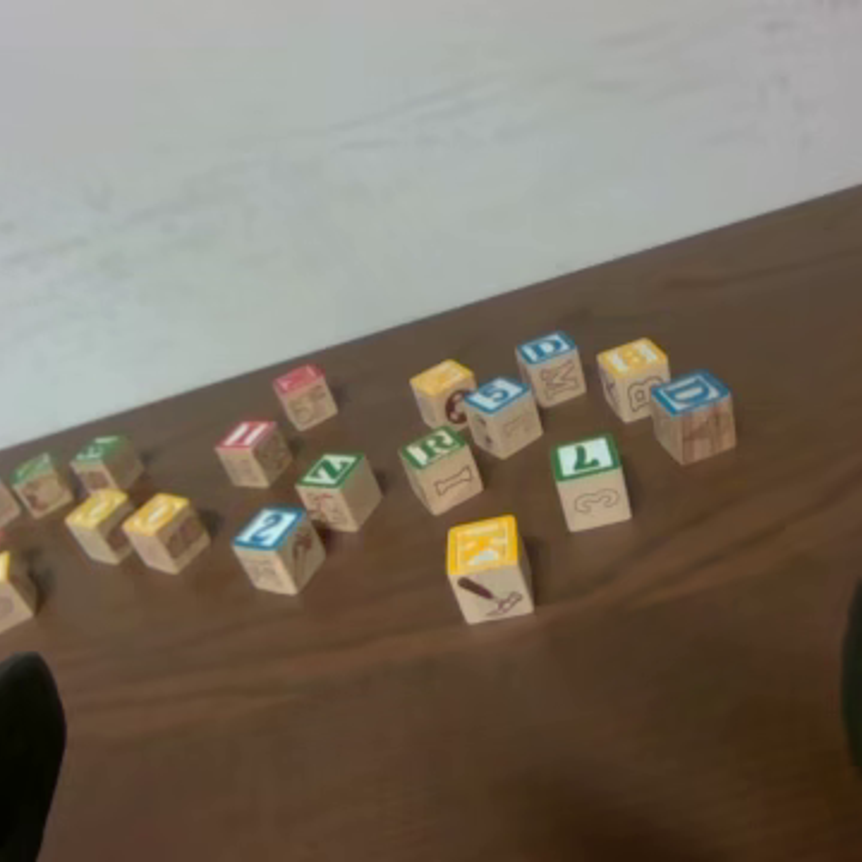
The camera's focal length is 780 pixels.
### lateral offset of the blue-lettered wooden cube located at (693, 398) from the gripper fingers?
Right by 0.122 m.

### After going 0.12 m forward, am I still short of the blue-lettered wooden cube located at (693, 398)?
Yes.

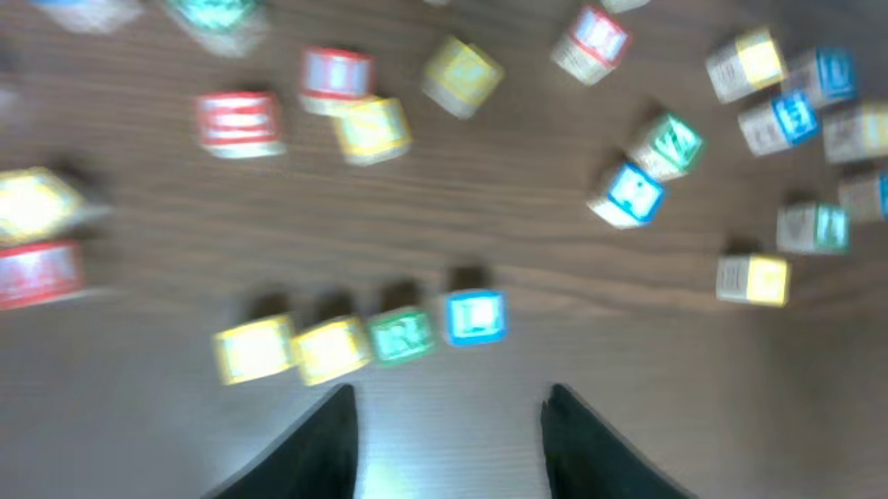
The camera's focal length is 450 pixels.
### lateral offset of the blue-lettered wooden cube located at (779, 125) from the gripper fingers?
Right by 0.238 m.

### After going 0.12 m forward, am I still short of the blue-lettered wooden cube located at (779, 125)?
Yes.

